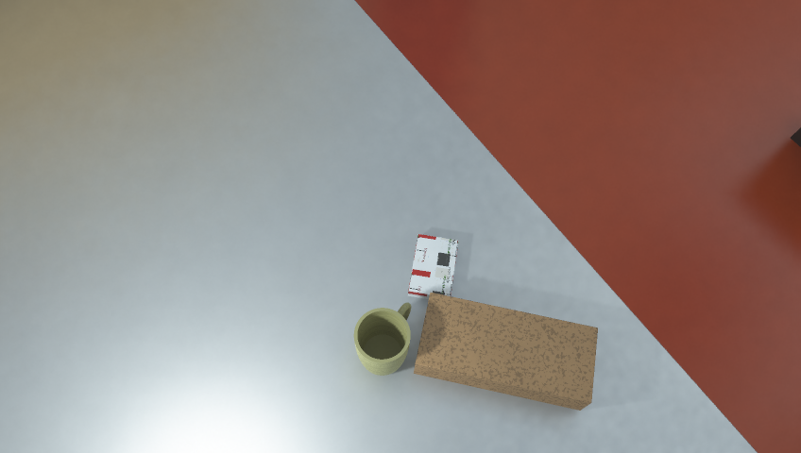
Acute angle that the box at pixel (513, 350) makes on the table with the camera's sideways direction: 12 degrees
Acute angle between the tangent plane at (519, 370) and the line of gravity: 90 degrees
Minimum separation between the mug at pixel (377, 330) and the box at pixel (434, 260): 4 centimetres
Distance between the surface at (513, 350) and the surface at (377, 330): 21 centimetres
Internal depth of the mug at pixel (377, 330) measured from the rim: 10 centimetres
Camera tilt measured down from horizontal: 64 degrees
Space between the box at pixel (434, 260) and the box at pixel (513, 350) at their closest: 1 centimetre
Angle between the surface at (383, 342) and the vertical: 90 degrees
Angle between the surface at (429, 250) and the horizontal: 0 degrees
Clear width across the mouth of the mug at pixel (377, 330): 7 centimetres
